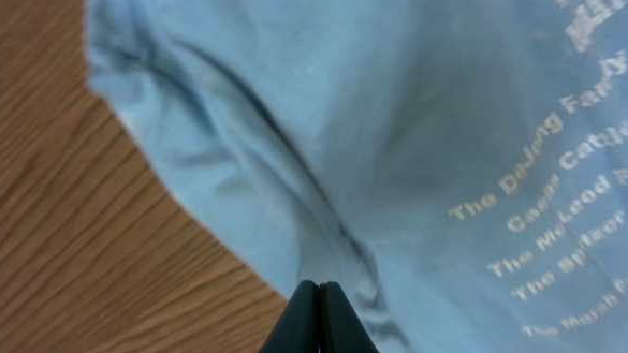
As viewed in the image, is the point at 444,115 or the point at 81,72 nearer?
the point at 444,115

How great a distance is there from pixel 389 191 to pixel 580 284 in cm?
11.3

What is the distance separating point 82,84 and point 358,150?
153 mm

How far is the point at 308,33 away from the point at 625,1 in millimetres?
130

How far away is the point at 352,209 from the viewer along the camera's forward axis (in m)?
0.18

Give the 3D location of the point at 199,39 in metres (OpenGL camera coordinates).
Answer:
(-0.056, 0.067, -0.168)

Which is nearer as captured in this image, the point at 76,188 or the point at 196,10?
the point at 196,10

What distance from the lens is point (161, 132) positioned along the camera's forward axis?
7.04 inches

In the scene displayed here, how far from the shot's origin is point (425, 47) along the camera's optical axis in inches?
6.00

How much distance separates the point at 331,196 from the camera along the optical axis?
7.23 inches

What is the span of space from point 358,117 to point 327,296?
10.4 cm

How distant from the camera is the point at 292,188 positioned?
7.17 inches

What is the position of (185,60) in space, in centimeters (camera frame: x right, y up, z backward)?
(-6.4, 5.8, -17.2)

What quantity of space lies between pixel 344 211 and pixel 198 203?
0.266ft

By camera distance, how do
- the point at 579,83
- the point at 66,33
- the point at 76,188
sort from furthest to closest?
1. the point at 76,188
2. the point at 66,33
3. the point at 579,83

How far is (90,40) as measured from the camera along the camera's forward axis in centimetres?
17.8

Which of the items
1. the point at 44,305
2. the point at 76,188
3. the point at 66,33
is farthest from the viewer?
the point at 44,305

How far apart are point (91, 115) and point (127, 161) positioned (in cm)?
3.1

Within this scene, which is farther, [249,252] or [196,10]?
[249,252]

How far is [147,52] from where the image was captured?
0.17 m

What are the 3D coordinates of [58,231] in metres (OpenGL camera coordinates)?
(-0.164, -0.035, -0.223)

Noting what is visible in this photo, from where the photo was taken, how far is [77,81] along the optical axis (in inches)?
7.40

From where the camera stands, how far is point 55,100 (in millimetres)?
194
